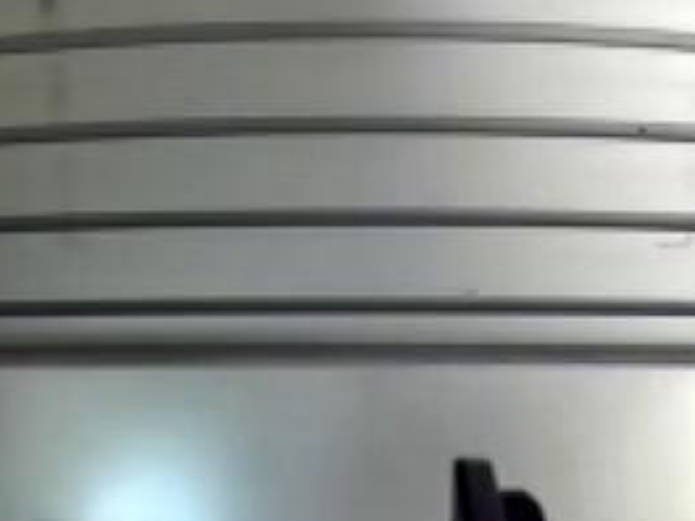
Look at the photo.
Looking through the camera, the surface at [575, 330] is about 21.9 in away.
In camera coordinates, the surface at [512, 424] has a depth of 22.1 in.
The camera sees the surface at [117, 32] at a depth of 20.3 in.
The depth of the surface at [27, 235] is 21.4 in.
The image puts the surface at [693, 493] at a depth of 22.7 in.
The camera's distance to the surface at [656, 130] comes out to 20.7 in.
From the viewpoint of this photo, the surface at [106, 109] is 20.5 in away.
